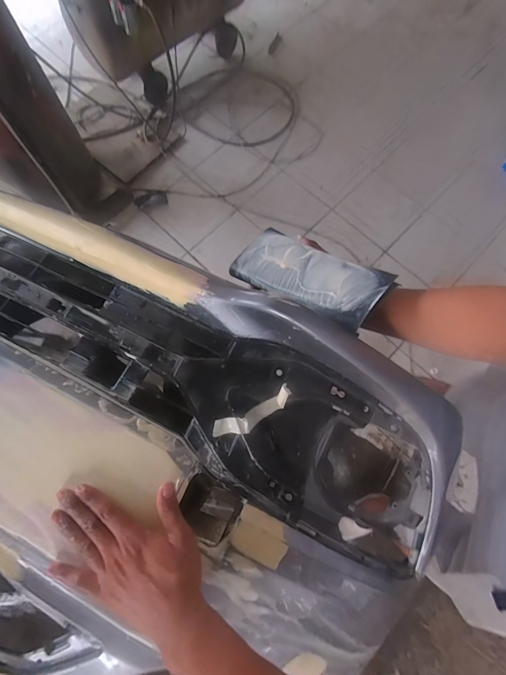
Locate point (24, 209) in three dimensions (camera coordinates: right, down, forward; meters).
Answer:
(-0.324, -0.181, 0.472)

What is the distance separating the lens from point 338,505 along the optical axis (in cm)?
50.4

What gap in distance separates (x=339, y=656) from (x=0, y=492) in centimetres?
48.1

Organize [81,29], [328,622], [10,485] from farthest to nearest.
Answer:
[81,29]
[328,622]
[10,485]

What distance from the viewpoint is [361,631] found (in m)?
0.455

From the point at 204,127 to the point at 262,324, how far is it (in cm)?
175.7

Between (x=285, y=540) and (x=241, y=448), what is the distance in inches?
4.72

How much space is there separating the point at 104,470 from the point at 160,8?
1869 millimetres

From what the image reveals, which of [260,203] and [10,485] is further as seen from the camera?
[260,203]

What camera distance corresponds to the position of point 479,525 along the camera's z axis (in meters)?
0.559

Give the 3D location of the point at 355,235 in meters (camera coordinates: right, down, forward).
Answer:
(0.473, -0.476, 1.586)

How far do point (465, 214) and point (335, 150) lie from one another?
72.4 centimetres

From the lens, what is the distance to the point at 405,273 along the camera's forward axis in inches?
60.67

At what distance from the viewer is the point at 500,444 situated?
606 millimetres

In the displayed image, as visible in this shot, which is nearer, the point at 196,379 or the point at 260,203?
the point at 196,379

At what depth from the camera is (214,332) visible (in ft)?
1.473

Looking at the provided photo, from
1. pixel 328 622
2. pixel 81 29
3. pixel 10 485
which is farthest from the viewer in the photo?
pixel 81 29

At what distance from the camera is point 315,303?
0.464 metres

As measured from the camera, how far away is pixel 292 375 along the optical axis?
0.435 m

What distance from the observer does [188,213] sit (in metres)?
1.590

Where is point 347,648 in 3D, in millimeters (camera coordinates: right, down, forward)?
(126, 416, 454)

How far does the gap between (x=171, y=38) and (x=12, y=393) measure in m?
1.790

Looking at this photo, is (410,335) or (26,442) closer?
(26,442)
